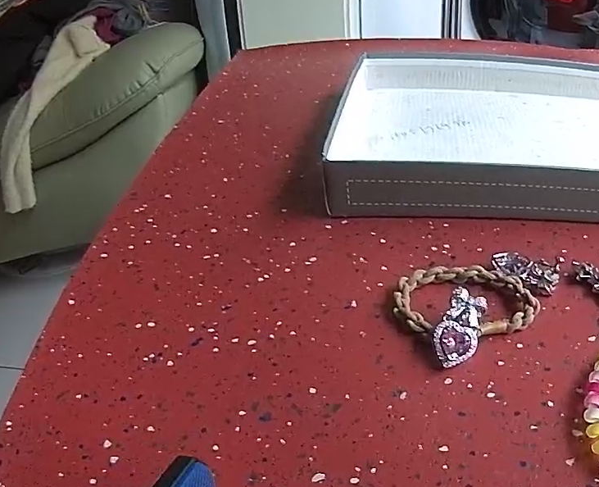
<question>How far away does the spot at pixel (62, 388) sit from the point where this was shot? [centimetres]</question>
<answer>21.8cm</answer>
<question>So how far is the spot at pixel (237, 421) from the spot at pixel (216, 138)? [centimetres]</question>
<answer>27.4cm</answer>
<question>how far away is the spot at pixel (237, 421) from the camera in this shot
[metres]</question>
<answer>0.189m</answer>
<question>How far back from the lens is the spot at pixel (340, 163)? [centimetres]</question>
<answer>26.3cm</answer>
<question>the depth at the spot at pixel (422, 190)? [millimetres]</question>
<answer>262mm</answer>
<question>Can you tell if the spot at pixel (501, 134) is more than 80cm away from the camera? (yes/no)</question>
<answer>no</answer>
